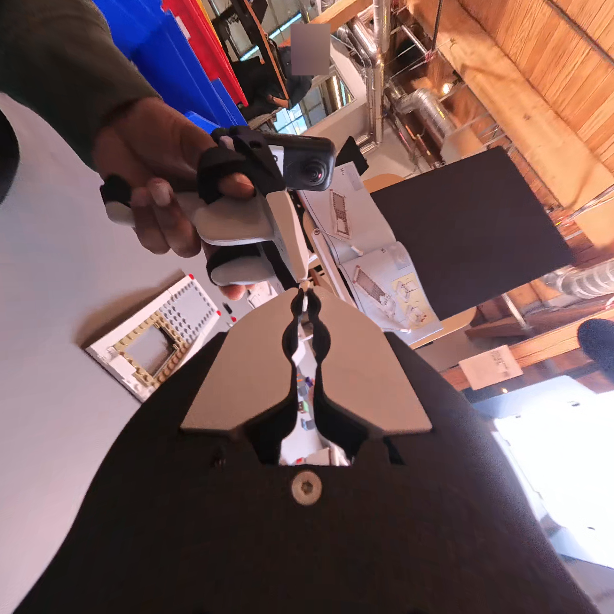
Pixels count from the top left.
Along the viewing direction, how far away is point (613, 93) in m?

The depth is 2.12 meters.

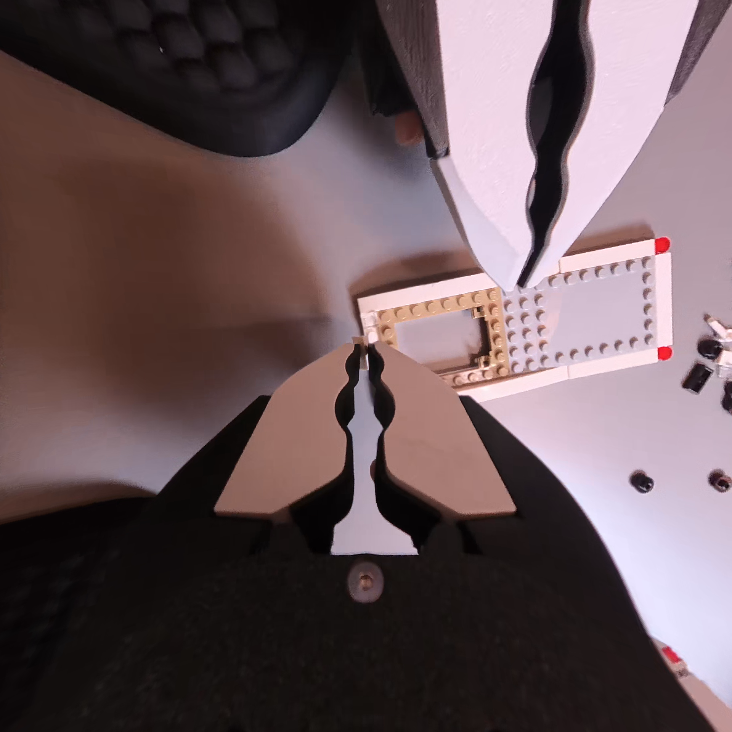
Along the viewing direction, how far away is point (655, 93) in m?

The depth is 0.08 meters.

